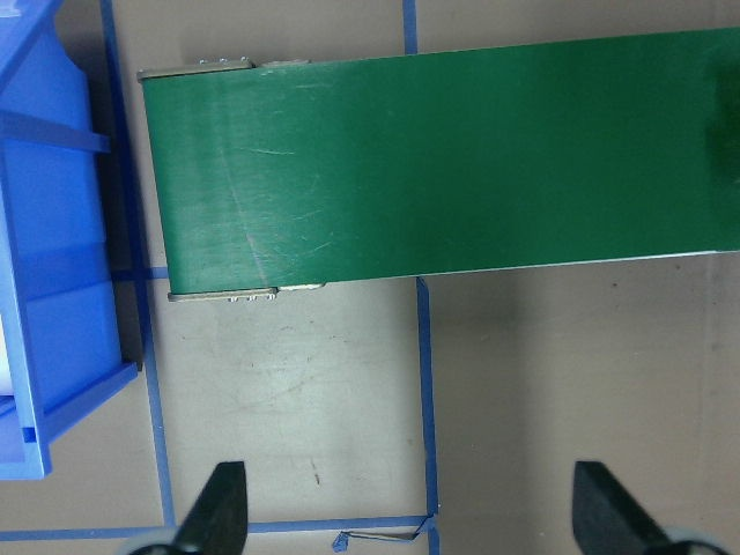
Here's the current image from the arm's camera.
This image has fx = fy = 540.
The gap between the jaw tips and the blue bin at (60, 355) is about 12.4 inches.
